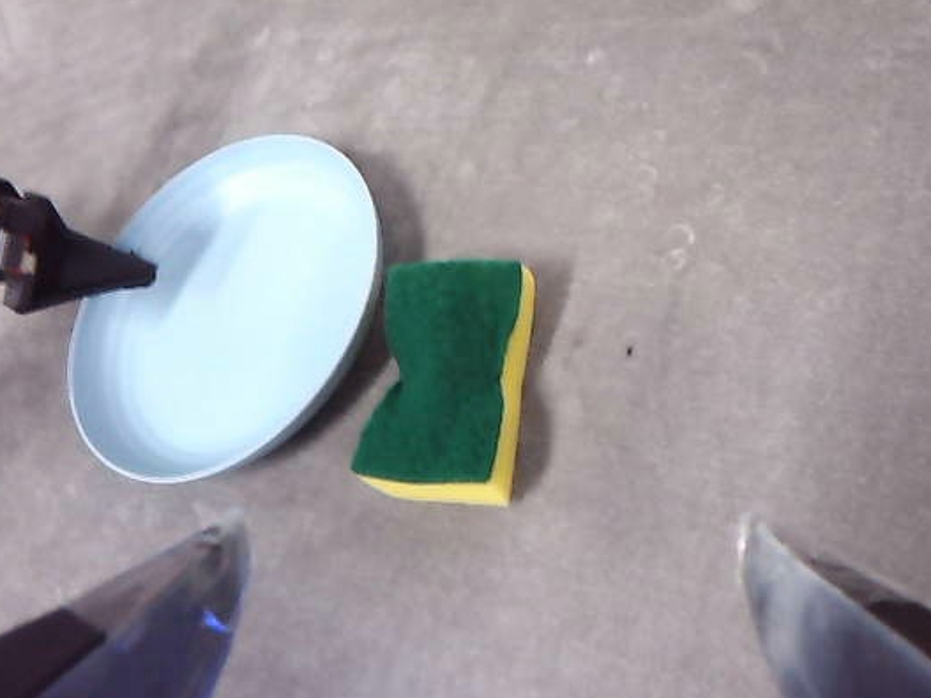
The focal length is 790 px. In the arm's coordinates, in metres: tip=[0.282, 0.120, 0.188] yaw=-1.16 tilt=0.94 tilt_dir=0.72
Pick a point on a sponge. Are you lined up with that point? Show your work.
Sponge: at (442, 430)
Spot straight below the gripper: (685, 687)
Gap right in the picture ≈ -0.060 m
Gap up in the picture ≈ 0.074 m
Picture right, in the arm's axes = (cos(yaw), sin(yaw)) = (cos(-1.16), sin(-1.16)) = (0.399, -0.917)
Picture up, in the arm's axes = (-sin(yaw), cos(yaw)) = (0.917, 0.399)
Move = gap right × picture right + gap up × picture up = -0.060 × (0.399, -0.917) + 0.074 × (0.917, 0.399) = (0.044, 0.085) m
Target = tip + move = (0.282, 0.120) + (0.044, 0.085) = (0.326, 0.205) m
Length of the move = √(0.044² + 0.085²) = 0.096 m
Lined up (within 0.02 m)? 0.096 ≥ 0.02, so no
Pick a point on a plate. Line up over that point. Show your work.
Plate: at (195, 368)
Spot straight below the gripper: (685, 687)
Gap right in the picture ≈ -0.245 m
Gap up in the picture ≈ 0.173 m
Picture right, in the arm's axes = (cos(yaw), sin(yaw)) = (cos(-1.16), sin(-1.16)) = (0.399, -0.917)
Picture up, in the arm's axes = (-sin(yaw), cos(yaw)) = (0.917, 0.399)
Move = gap right × picture right + gap up × picture up = -0.245 × (0.399, -0.917) + 0.173 × (0.917, 0.399) = (0.061, 0.294) m
Target = tip + move = (0.282, 0.120) + (0.061, 0.294) = (0.343, 0.414) m
Length of the move = √(0.061² + 0.294²) = 0.300 m
Lined up before moving (within 0.02 m)? 0.300 ≥ 0.02, so no
